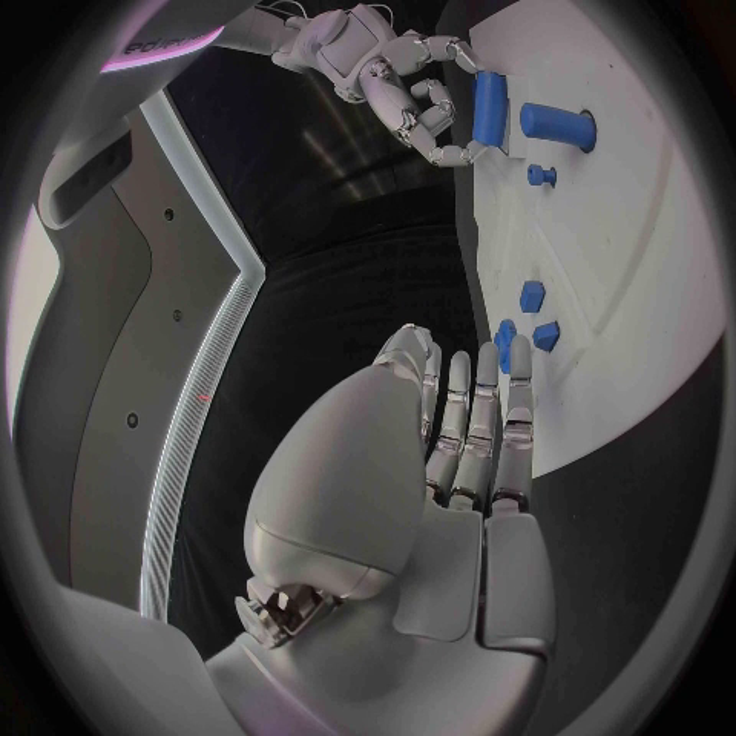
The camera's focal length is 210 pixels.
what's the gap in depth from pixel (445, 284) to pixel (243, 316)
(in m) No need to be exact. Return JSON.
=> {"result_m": 0.58}
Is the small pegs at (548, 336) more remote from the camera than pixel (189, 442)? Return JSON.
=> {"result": false}
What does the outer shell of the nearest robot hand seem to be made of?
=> It looks like smooth, light grey plastic or painted metal.
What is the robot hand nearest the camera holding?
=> Nothing, it's open and empty.
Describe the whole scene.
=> A wide, round-edged view shows a grey robot hand reaching out in the foreground, with a second robot hand at the top gripping a blue object. Several blue pieces of different shapes sit on a white surface to the right. Part of the robot's grey body and a lit strip can be seen on the left, against a dark background.
